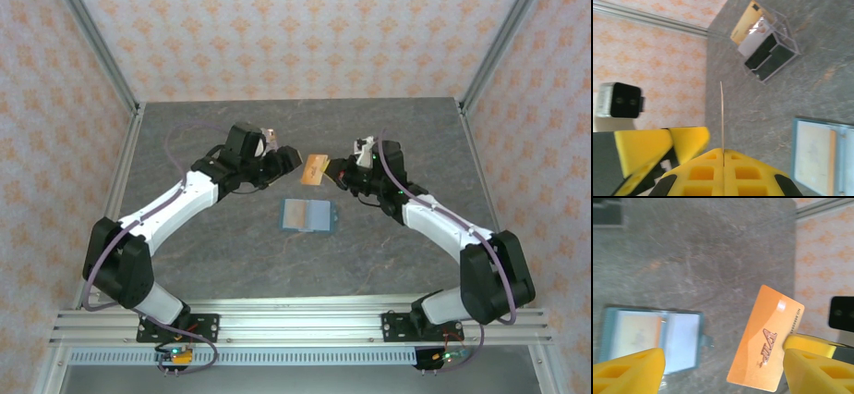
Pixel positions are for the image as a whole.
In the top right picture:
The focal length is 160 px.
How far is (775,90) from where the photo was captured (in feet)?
1.050

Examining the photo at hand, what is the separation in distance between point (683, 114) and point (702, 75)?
0.693ft

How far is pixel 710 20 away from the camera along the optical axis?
714mm

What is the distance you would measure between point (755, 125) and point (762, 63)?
14.9 centimetres

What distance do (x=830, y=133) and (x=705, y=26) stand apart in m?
0.721

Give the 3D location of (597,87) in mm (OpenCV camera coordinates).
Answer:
(-491, -37, 609)

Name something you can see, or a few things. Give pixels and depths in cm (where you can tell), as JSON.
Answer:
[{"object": "clear stand", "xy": [768, 47]}, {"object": "white card", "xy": [755, 41], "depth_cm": 31.3}, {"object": "tan card", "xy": [745, 22], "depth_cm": 31.9}]

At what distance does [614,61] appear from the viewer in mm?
640

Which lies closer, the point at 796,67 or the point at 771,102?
the point at 796,67

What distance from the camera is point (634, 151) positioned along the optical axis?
4.53 inches

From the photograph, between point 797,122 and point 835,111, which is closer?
point 835,111

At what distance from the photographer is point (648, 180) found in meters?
0.179

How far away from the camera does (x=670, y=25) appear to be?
0.720m

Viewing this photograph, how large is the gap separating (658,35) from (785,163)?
71.8 centimetres

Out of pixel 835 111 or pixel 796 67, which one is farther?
pixel 796 67

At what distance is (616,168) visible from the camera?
0.111 m

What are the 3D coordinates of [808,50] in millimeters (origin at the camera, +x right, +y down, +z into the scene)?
(136, -76, 259)

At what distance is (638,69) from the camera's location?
0.673 metres
